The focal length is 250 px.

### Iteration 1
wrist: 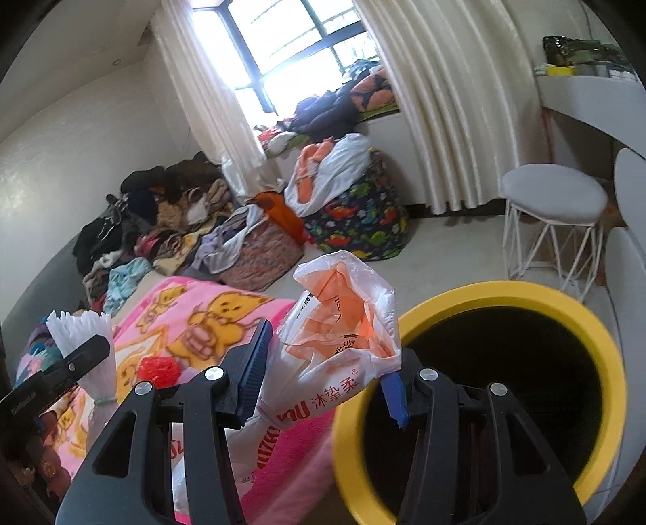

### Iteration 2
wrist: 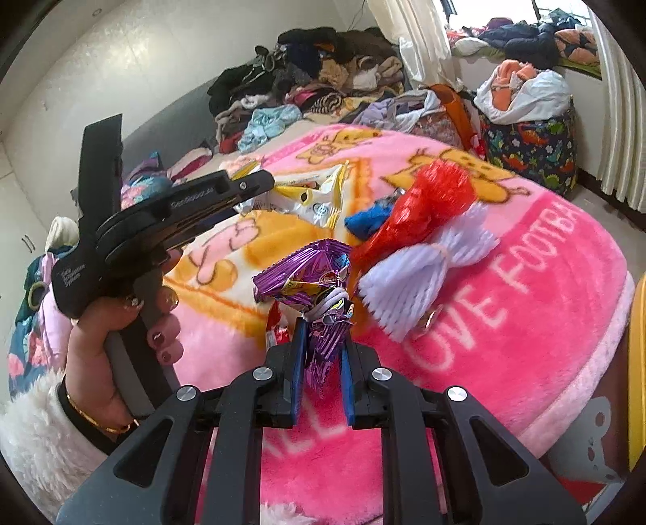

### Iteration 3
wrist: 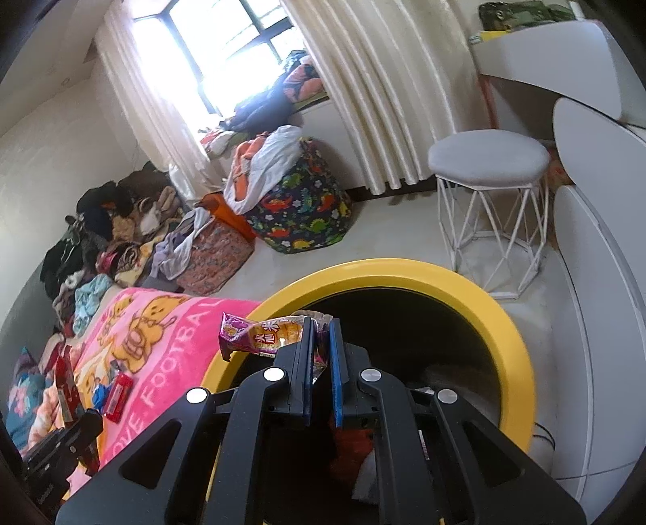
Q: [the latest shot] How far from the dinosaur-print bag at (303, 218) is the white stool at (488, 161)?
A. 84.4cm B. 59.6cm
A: A. 84.4cm
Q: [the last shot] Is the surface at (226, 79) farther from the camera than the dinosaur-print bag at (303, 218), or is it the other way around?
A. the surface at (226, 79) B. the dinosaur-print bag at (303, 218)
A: A. the surface at (226, 79)
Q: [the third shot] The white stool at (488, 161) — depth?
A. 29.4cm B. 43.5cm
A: B. 43.5cm
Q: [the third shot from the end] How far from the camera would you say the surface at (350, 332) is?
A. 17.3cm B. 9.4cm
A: B. 9.4cm
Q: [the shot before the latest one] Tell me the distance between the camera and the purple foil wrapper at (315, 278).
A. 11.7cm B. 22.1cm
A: A. 11.7cm
